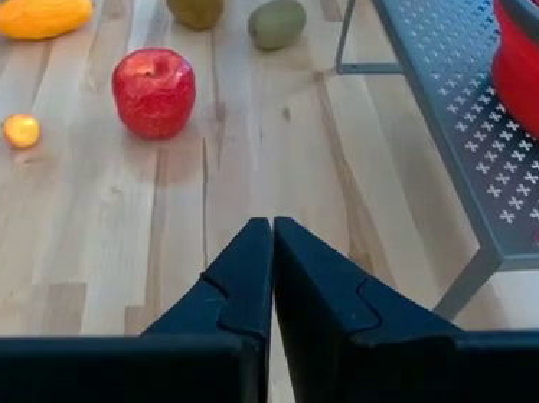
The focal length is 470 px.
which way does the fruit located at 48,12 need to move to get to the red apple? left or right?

right

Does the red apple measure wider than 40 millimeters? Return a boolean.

true

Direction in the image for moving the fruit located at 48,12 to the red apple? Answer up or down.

down

